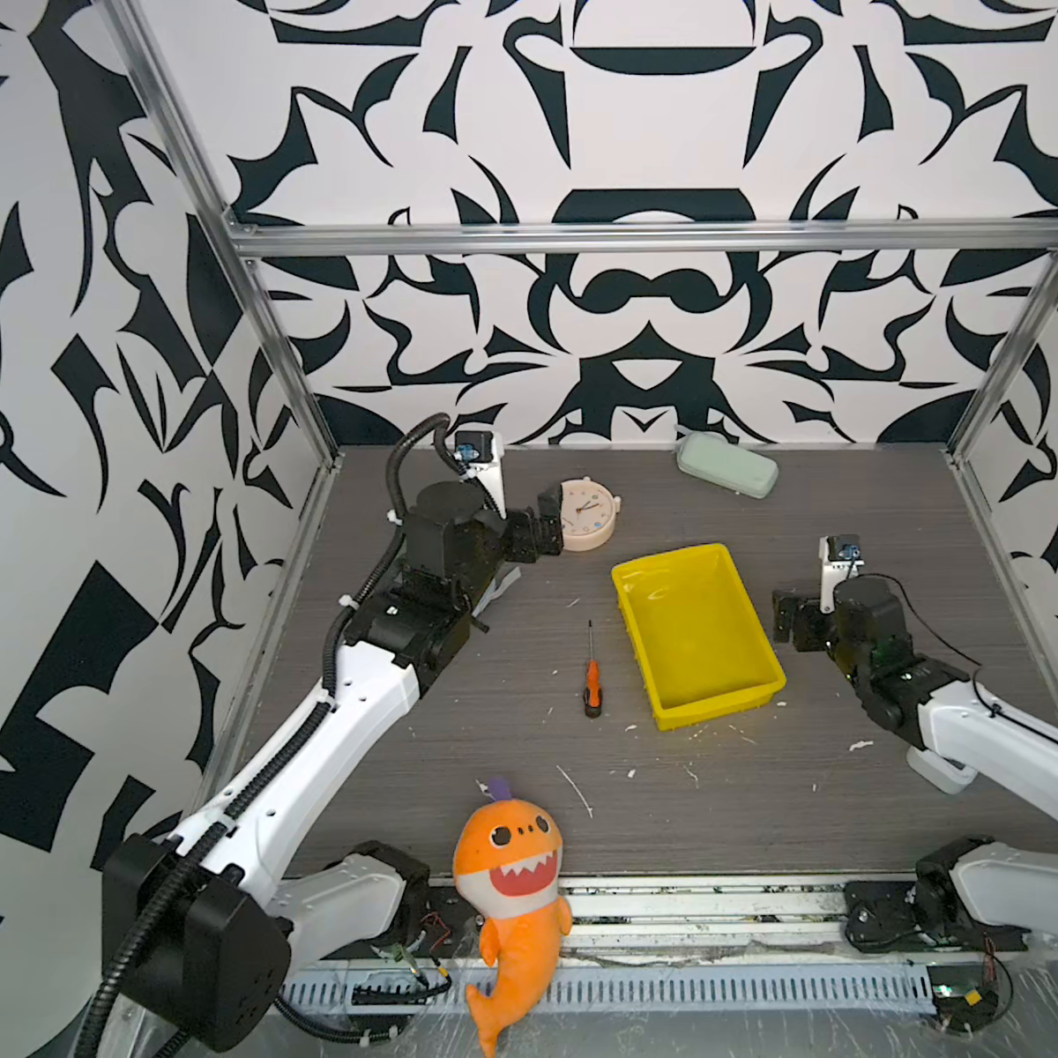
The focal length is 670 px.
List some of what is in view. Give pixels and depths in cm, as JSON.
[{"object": "yellow plastic bin", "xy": [704, 650], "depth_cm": 98.7}, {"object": "orange shark plush toy", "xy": [505, 860], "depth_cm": 72.1}, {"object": "green glasses case", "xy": [708, 458], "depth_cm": 119.3}]
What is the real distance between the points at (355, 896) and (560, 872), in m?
0.255
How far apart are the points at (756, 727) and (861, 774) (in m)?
0.142
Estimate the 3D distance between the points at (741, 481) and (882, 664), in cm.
51.6
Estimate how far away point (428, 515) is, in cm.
55.6
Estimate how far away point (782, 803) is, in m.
0.842
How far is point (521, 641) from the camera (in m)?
1.011
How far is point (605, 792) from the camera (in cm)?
85.0
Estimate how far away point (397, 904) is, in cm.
64.4
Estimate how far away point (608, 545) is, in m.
1.098
